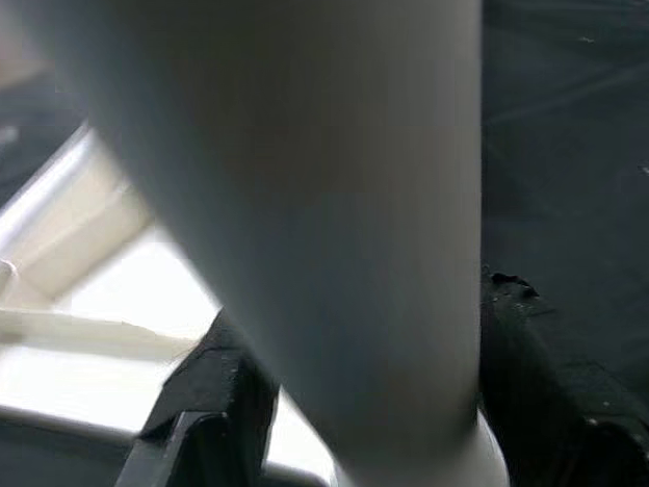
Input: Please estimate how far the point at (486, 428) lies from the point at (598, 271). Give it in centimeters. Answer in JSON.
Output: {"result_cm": 19.6}
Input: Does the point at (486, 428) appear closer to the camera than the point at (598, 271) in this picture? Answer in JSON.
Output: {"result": true}
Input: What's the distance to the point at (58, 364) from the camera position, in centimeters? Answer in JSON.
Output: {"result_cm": 24.3}
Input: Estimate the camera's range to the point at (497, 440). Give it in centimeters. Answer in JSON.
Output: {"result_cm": 7.1}
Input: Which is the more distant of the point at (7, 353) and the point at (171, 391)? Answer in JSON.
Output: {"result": "point at (7, 353)"}
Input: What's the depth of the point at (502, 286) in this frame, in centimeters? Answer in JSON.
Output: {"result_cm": 7.5}
